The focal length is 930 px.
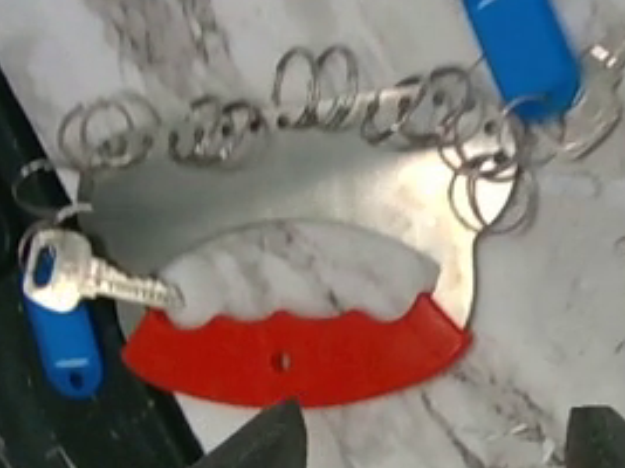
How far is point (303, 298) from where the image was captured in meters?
0.277

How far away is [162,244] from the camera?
304 mm

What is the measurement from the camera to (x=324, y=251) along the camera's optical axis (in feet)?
0.899

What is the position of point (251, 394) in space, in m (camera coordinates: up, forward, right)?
(-0.048, 0.280, -0.018)

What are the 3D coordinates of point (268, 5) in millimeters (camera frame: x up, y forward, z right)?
(68, 287, -12)

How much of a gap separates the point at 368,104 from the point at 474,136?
34 millimetres

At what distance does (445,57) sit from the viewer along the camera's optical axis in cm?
25.5

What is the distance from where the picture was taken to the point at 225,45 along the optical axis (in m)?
0.295

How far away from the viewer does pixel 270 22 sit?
287 mm

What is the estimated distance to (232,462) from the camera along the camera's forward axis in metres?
0.115

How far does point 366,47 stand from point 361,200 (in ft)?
0.142

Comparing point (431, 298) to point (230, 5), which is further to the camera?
point (230, 5)

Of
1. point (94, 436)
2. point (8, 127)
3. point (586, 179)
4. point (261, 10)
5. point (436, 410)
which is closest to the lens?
point (586, 179)

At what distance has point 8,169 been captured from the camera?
341 mm

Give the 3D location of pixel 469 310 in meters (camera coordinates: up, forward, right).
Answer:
(-0.021, 0.248, 0.043)

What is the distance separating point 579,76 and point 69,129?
17.6 centimetres

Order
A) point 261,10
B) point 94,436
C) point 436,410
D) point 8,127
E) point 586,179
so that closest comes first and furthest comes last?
point 586,179 < point 436,410 < point 261,10 < point 94,436 < point 8,127

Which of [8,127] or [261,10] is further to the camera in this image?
[8,127]

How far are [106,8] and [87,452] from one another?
5.78 inches

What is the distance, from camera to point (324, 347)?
0.269 m

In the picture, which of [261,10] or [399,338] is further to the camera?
[261,10]

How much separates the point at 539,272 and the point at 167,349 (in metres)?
0.123

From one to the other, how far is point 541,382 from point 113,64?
175 millimetres
